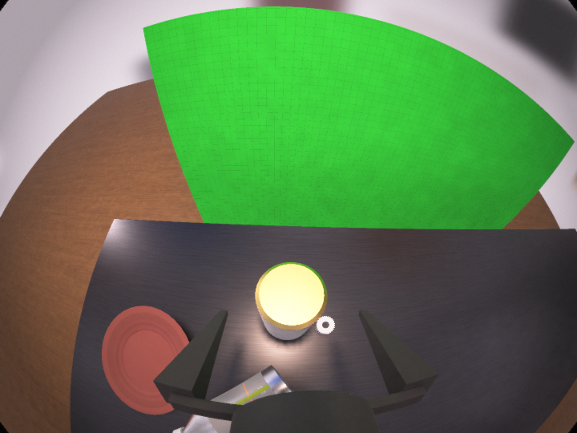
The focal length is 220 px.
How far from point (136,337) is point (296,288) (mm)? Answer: 265 millimeters
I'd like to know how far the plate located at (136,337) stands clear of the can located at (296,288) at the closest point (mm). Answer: 105 millimeters
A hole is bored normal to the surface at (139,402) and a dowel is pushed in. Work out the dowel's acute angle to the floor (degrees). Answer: 69 deg
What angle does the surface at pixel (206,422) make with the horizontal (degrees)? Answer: 20 deg
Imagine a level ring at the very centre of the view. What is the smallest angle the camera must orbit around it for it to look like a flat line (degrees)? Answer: 53 deg
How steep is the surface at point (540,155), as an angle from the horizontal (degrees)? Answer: 90 deg
